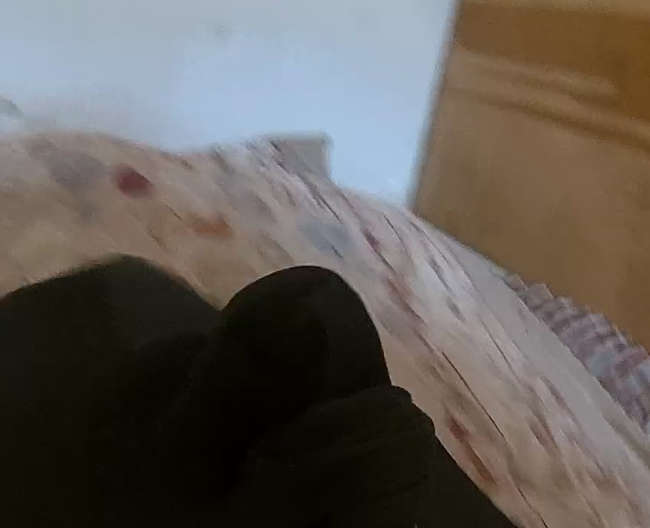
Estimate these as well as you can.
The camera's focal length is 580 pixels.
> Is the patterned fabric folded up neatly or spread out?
The patterned fabric is spread out rather than neatly folded.
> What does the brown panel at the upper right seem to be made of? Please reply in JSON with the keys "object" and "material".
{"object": "brown panel", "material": "wood"}
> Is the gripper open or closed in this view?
Can't tell; no jaws are clearly visible.
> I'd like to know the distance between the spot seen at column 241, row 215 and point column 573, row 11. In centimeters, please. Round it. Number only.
91
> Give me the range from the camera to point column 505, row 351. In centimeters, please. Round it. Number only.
53
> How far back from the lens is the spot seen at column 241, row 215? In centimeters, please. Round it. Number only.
63
